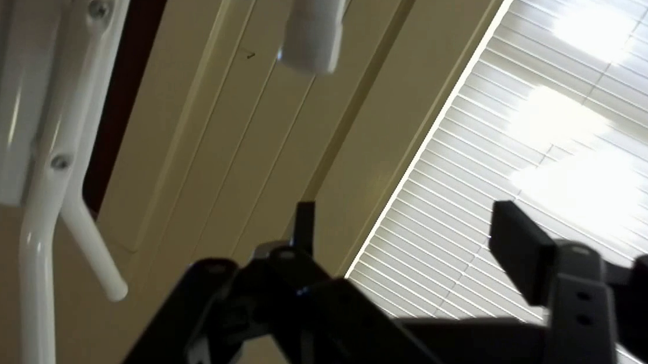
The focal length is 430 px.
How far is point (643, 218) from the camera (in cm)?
69.0
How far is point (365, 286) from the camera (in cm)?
86.1
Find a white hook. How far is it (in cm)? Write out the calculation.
Pixel: (313, 32)
Edge pixels: (293, 5), (342, 18)
Apparent span = √((342 − 293)² + (18 − 5)²) = 51 px
Real span ≈ 1.6 cm
Depth = focal length × real span ÷ apparent span = 430 × 1.6 ÷ 51 = 13.5 cm
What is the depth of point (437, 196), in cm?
78.2
